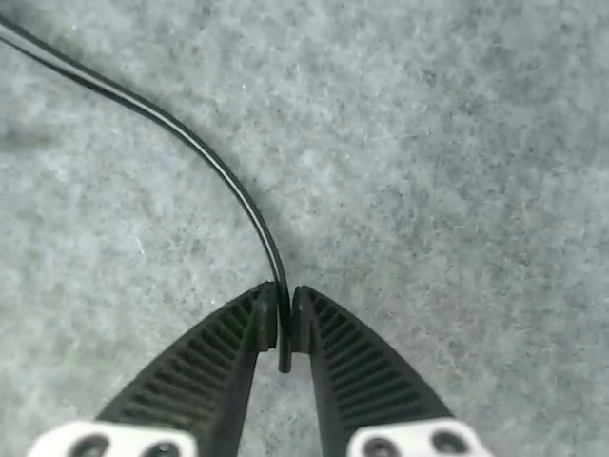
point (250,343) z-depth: 10.5 centimetres
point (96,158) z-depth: 11.7 centimetres
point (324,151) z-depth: 12.5 centimetres
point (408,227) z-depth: 13.1 centimetres
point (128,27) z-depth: 11.4 centimetres
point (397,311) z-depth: 13.4 centimetres
